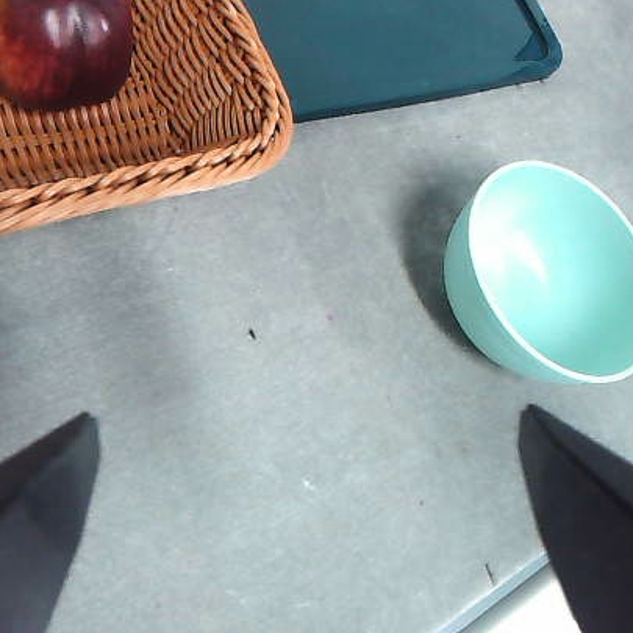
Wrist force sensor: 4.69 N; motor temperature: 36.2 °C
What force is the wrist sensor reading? The wrist force sensor reads 4.69 N.
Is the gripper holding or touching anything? No, the gripper is not holding or touching anything.
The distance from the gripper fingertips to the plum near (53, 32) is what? 22 cm.
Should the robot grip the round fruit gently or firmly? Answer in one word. Gently
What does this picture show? A gripper is above a grey surface with a light green bowl, a woven basket with a dark red fruit in it, and a dark teal tray.
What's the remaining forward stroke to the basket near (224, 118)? 22 cm.
